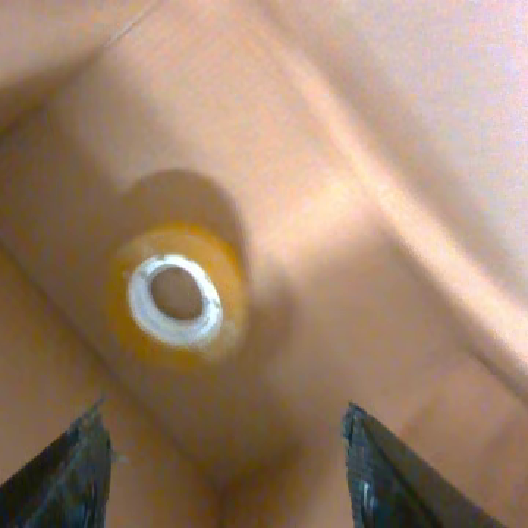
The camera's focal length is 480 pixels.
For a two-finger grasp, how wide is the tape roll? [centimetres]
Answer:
5.7 cm
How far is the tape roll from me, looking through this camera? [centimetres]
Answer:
20.0 cm
